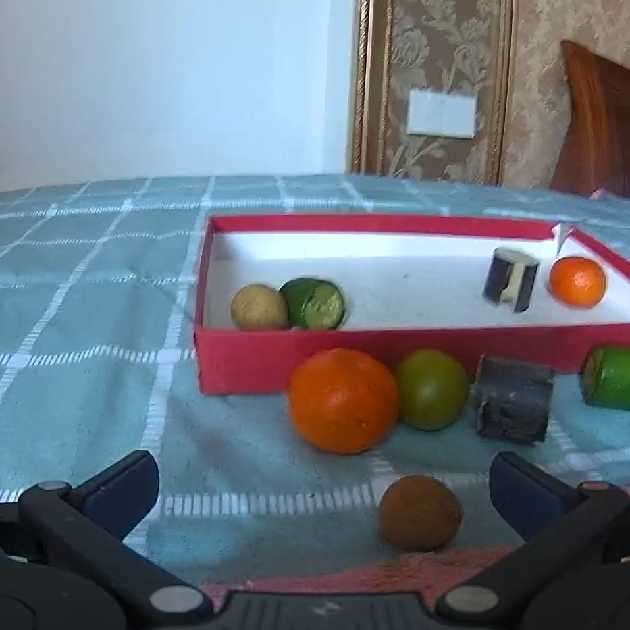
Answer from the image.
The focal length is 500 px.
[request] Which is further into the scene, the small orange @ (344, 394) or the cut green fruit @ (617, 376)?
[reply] The cut green fruit.
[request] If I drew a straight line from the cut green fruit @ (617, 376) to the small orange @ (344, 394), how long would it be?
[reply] 0.141 m.
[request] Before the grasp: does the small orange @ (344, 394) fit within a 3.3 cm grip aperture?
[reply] No.
